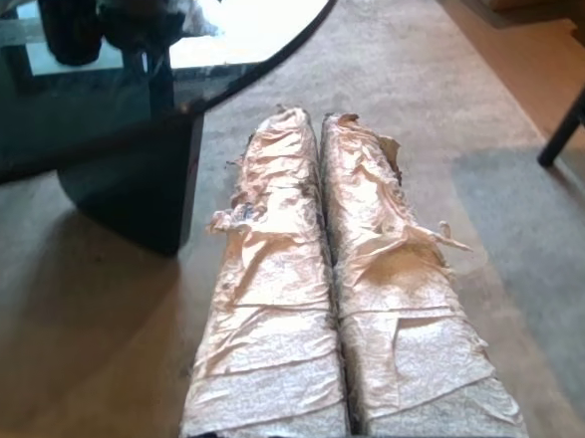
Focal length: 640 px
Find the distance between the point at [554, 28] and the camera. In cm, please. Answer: 149.8 cm
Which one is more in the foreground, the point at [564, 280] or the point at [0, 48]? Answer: the point at [0, 48]
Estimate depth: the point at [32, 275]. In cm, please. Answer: 93.0 cm
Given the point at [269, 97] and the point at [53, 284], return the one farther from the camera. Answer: the point at [269, 97]
